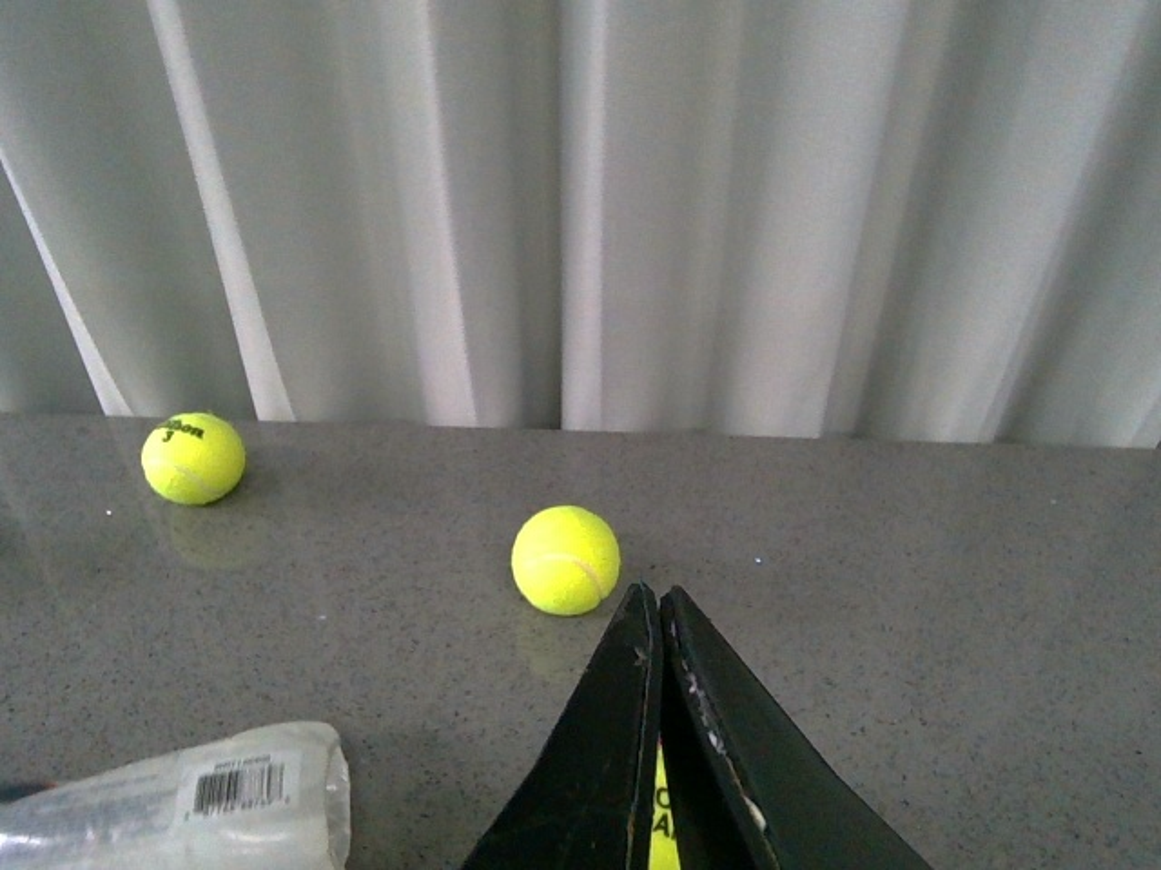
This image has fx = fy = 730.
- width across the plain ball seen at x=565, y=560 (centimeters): 6.8
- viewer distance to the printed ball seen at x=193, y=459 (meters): 0.525
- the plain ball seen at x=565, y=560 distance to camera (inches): 16.9
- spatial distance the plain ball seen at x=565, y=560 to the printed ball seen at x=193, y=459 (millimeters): 296
